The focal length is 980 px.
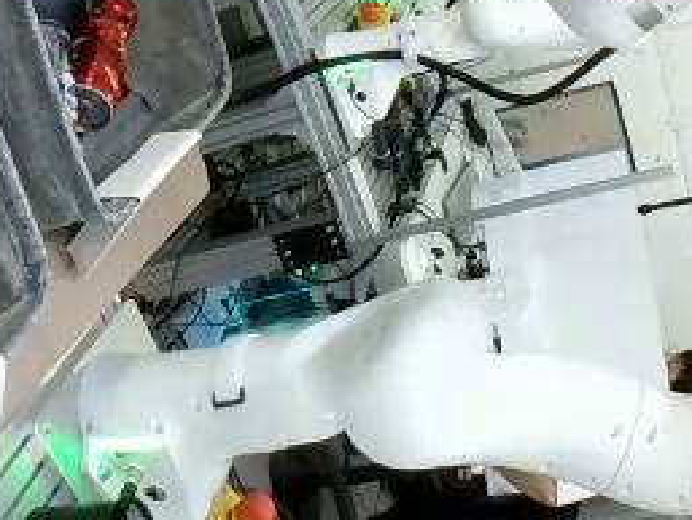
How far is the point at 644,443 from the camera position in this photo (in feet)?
2.56

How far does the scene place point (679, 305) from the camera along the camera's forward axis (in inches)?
152.42

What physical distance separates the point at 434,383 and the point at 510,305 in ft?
4.37

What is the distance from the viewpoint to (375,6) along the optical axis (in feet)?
7.27

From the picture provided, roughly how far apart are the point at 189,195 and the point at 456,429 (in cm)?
36.3

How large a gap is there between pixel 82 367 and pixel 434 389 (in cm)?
37.1

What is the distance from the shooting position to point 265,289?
2.42m

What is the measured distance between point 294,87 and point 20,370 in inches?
54.06

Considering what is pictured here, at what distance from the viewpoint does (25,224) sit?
571 mm

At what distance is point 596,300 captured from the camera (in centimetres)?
204.6

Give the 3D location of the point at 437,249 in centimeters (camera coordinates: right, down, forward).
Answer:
(20.5, -2.6, 218.5)

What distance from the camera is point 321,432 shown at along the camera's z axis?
2.916 ft

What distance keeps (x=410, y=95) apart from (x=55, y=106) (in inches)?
66.09

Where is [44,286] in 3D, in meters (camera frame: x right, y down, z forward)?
(-0.184, 0.014, 0.580)

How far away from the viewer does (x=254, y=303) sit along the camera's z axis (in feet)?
7.94

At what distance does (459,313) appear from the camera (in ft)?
2.80

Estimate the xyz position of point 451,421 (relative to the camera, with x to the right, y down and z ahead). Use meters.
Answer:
(0.088, 0.133, 0.801)
